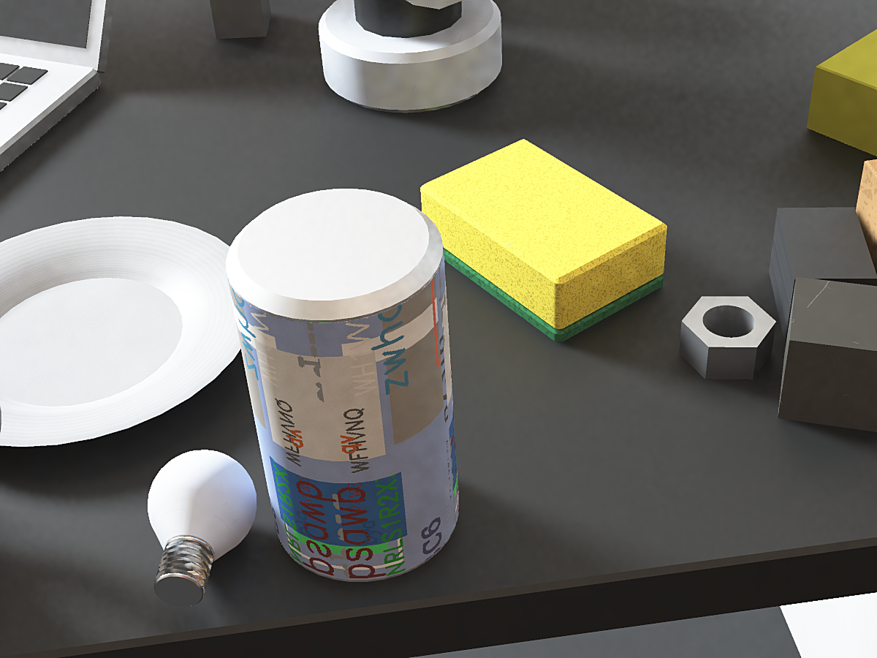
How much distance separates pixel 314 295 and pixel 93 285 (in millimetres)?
240

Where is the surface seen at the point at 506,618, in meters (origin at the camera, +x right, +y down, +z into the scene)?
(0.023, 0.100, 0.452)

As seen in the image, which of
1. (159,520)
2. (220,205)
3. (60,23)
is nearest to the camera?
(159,520)

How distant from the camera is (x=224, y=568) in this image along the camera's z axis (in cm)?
45.8

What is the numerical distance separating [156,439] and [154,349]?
0.05 metres

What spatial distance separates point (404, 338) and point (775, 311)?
0.23m

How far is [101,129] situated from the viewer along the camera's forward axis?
0.70 metres

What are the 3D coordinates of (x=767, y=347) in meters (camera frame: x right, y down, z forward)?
(0.131, 0.007, 0.521)

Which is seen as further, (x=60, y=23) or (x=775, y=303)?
(x=60, y=23)

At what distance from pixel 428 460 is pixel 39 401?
187mm

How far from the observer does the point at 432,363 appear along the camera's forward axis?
404mm

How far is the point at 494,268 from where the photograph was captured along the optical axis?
1.829 feet

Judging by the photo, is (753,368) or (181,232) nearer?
(753,368)

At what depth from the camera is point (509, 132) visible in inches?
26.59

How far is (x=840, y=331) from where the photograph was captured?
1.573 ft

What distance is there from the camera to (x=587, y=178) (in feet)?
1.89

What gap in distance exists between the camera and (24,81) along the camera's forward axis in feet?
2.36
